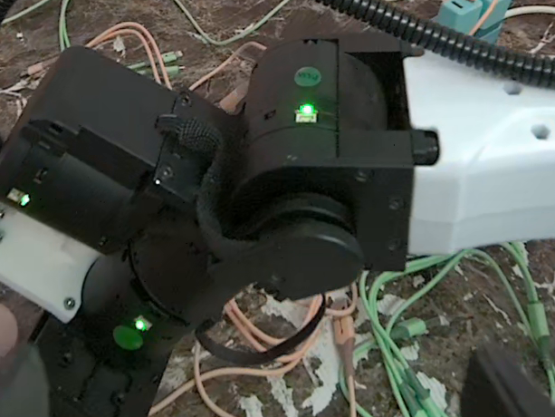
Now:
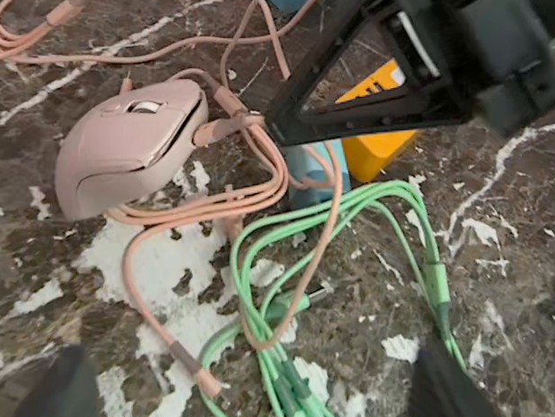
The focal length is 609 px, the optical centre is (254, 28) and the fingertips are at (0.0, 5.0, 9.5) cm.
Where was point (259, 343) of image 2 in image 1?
[388, 356]
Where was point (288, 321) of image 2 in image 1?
[410, 343]
